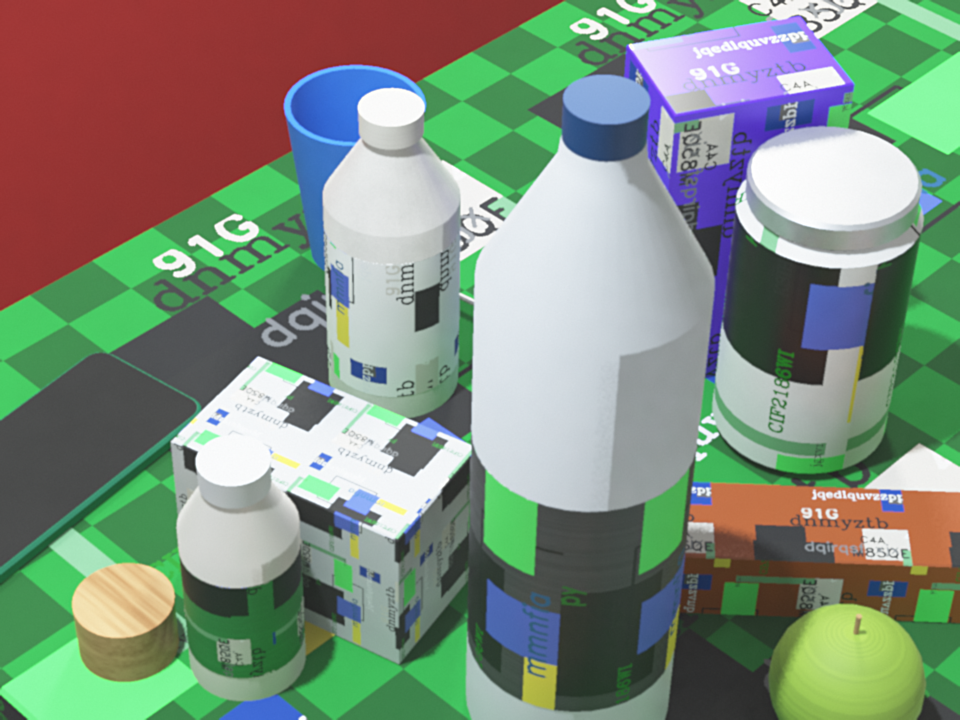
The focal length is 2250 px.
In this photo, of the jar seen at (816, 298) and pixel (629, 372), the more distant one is the jar seen at (816, 298).
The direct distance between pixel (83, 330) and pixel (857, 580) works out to 41.9 centimeters.
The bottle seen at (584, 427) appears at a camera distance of 81.4 centimeters.
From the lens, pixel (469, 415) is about 111.1 centimeters away.
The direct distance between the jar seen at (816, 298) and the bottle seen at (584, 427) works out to 22.8 centimeters.
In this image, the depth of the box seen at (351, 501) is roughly 95.3 centimeters.
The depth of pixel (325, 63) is 161.0 centimeters.
